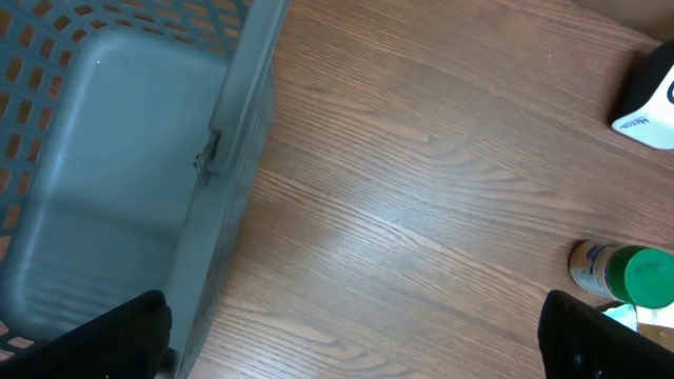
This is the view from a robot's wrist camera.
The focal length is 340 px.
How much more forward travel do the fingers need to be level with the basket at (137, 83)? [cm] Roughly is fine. Roughly 35 cm.
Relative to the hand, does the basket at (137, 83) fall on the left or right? Left, that's it.
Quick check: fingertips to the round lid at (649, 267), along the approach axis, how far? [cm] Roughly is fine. Approx. 22 cm.
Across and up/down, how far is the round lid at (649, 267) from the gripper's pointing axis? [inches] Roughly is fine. It's 13 in right and 6 in down in the gripper's frame.
